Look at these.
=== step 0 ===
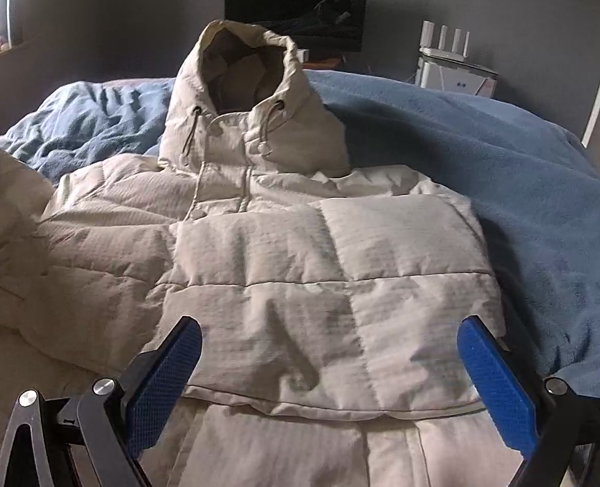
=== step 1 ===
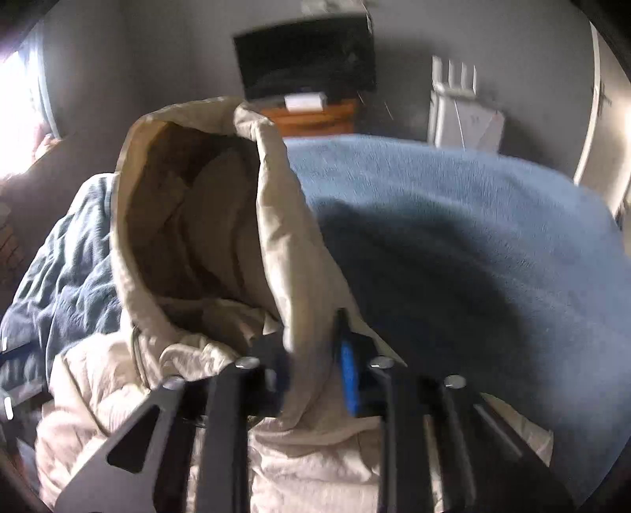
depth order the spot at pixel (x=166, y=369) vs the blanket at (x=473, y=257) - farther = the blanket at (x=473, y=257)
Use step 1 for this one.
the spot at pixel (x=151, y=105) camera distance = 1201 mm
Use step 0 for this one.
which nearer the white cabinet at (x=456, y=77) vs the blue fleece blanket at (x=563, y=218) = the blue fleece blanket
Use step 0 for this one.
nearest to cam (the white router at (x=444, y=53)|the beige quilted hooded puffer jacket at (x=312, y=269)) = the beige quilted hooded puffer jacket
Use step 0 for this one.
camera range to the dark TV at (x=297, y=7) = 1224 mm
